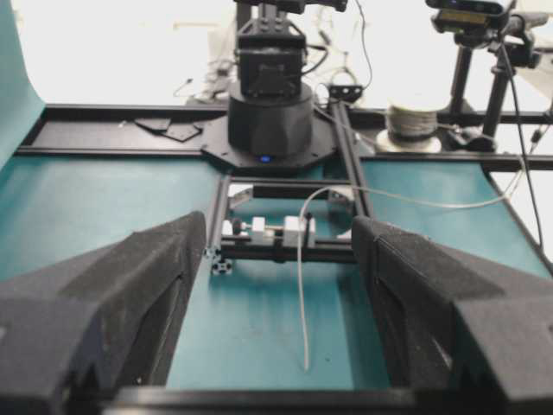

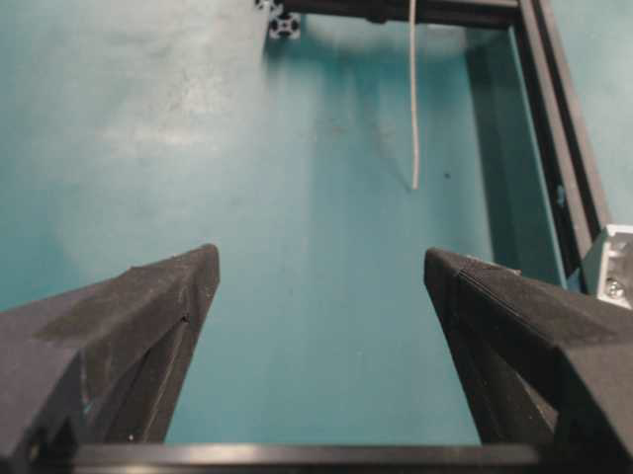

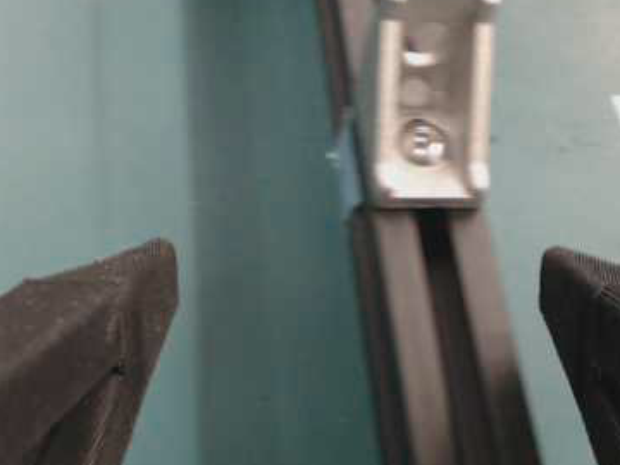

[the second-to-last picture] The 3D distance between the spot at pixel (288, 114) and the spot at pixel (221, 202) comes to 78 millimetres.
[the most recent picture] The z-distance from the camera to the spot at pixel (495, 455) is 157 millimetres.
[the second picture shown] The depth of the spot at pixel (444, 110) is 384 millimetres.
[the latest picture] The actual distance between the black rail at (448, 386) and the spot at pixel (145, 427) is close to 57 millimetres.
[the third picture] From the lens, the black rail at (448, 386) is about 165 millimetres away.
